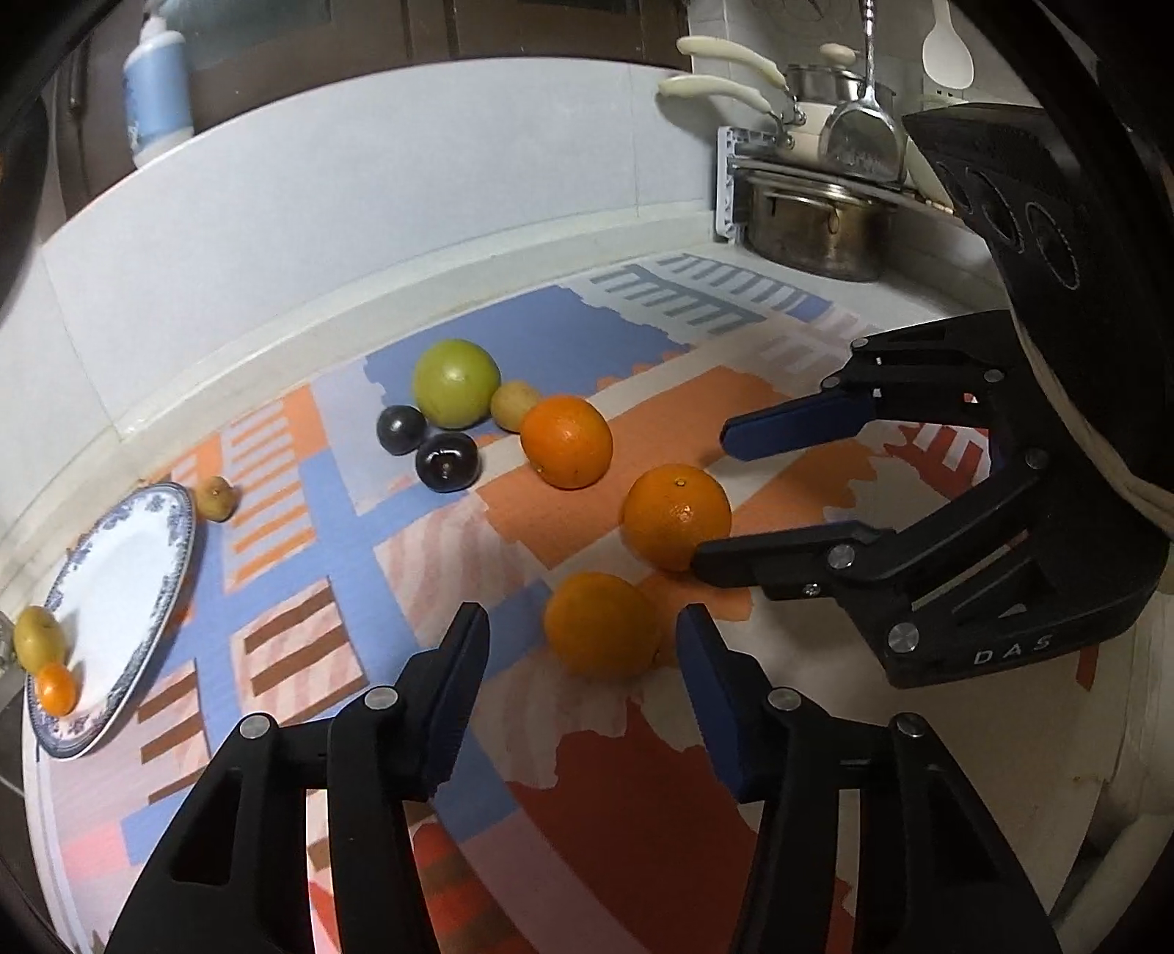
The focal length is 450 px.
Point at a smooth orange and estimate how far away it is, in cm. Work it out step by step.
Position in the image: (596, 621)
Opposite edges: (544, 625), (657, 625)
Span in pixels = 657 − 544 = 113 px
Real span ≈ 3.5 cm
Depth = focal length × real span ÷ span in pixels = 450 × 3.5 ÷ 113 = 13.9 cm
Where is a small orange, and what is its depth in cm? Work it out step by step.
Position in the image: (674, 508)
Opposite edges: (631, 550), (715, 479)
Span in pixels = √((715 − 631)² + (550 − 479)²) = 110 px
Real span ≈ 4.0 cm
Depth = focal length × real span ÷ span in pixels = 450 × 4.0 ÷ 110 = 16.4 cm
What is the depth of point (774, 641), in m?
0.144
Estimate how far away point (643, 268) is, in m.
0.422
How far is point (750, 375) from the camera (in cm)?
26.8
